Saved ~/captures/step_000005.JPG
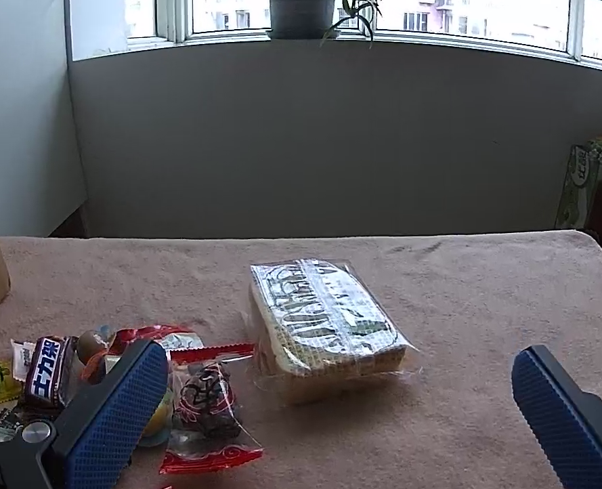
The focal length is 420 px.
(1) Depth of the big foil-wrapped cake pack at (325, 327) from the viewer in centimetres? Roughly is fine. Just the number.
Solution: 25
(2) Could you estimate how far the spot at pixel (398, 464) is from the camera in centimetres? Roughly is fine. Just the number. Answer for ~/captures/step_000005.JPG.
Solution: 19
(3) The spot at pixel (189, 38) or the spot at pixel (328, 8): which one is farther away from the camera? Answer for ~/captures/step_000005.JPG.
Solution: spot at pixel (189, 38)
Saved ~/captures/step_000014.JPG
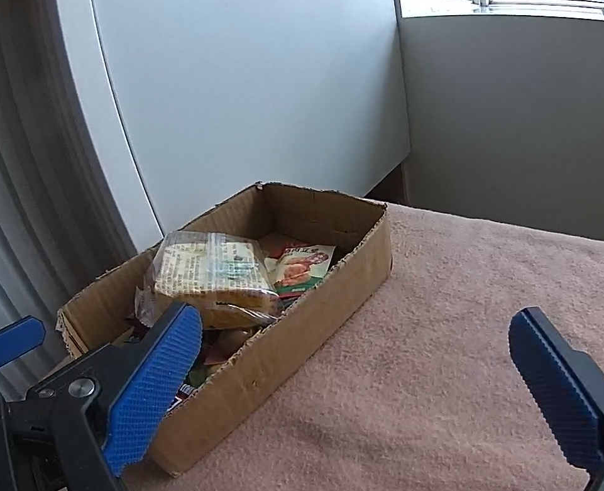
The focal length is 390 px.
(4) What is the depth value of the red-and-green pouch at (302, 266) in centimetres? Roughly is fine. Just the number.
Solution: 32
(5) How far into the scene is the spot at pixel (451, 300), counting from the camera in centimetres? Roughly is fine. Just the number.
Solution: 29
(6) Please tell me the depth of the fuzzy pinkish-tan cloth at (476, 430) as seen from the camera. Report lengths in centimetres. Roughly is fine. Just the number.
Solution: 20
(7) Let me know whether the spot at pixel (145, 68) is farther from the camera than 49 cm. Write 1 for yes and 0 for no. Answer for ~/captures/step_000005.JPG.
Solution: 1
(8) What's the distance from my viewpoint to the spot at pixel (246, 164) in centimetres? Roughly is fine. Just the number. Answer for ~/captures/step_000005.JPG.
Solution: 83
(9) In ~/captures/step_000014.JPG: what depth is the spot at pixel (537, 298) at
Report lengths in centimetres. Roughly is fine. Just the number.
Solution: 27
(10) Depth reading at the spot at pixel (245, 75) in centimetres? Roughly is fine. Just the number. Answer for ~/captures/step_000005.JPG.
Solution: 75
